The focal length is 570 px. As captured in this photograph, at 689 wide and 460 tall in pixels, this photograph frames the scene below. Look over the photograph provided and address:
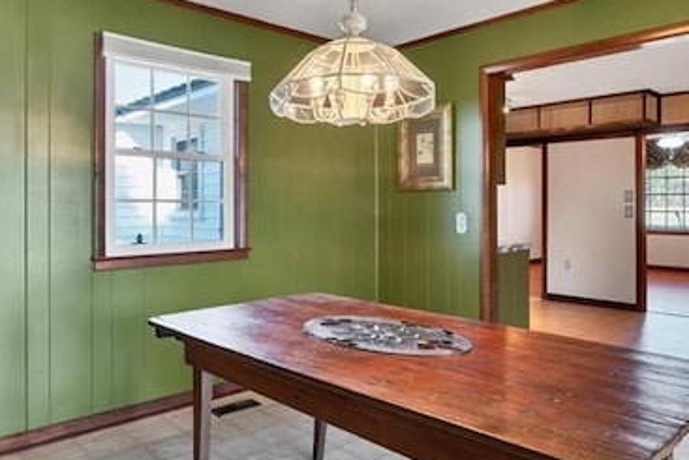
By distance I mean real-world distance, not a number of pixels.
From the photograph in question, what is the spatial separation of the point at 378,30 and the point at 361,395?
3080mm

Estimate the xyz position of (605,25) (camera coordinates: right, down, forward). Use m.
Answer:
(1.49, -1.17, 3.14)

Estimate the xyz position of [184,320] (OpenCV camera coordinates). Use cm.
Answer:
(-65, 36, 236)

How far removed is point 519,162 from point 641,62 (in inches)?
192

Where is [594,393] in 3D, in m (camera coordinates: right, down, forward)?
(0.65, 0.42, 1.49)

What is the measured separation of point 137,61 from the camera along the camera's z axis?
3211 millimetres

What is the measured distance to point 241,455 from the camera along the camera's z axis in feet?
9.35

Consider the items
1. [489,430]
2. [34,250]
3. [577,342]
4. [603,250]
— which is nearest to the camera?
[489,430]

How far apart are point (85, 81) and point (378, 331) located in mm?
2128

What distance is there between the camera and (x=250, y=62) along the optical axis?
3.74 meters

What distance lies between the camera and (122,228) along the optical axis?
3.31 meters

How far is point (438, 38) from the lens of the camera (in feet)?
13.4

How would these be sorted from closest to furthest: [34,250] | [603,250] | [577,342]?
[577,342] < [34,250] < [603,250]

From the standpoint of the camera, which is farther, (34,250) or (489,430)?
(34,250)

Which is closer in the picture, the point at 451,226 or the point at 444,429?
the point at 444,429

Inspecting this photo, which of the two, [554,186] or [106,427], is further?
[554,186]

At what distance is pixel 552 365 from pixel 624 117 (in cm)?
503

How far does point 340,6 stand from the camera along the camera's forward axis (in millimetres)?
3459

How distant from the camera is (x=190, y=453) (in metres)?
2.88

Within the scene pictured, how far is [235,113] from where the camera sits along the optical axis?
3680 mm

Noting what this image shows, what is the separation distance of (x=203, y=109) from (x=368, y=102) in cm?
175

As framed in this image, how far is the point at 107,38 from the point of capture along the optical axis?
10.1 ft

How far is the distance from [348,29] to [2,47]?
73.0 inches
